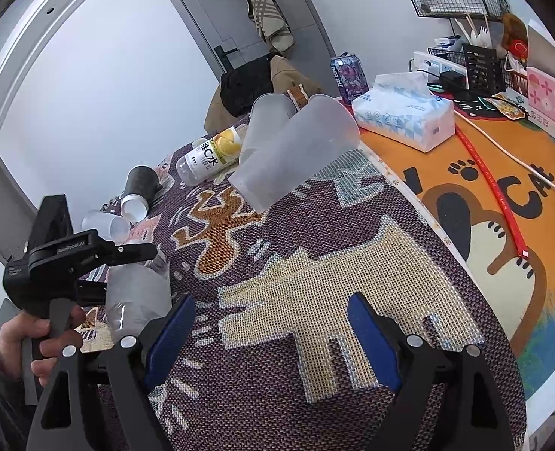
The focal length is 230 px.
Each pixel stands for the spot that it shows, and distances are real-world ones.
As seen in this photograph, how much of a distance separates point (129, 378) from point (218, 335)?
0.436 ft

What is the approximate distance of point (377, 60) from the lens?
3.053 ft

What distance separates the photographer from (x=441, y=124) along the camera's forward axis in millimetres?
220

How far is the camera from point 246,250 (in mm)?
236

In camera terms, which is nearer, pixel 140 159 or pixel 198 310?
pixel 198 310

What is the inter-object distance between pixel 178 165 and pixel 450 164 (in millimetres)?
431

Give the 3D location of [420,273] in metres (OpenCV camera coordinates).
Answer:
(0.104, 0.033, 0.141)

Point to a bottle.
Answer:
(210, 155)

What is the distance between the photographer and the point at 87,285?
197 mm

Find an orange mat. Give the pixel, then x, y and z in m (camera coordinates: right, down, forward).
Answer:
(432,168), at (0.182, -0.068, 0.218)

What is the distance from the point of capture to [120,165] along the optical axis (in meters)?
1.684

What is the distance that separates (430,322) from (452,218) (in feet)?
0.349

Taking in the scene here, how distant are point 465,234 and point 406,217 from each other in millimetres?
61

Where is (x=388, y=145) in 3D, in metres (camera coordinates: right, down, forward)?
(0.155, -0.111, 0.279)

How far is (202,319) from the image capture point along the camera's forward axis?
0.639 ft

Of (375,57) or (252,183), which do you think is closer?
(252,183)

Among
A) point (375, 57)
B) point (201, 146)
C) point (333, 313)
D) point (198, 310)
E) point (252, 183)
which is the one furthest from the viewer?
point (375, 57)

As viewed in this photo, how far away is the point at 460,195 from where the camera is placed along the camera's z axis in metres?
0.178

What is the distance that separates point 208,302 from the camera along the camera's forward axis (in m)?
0.208
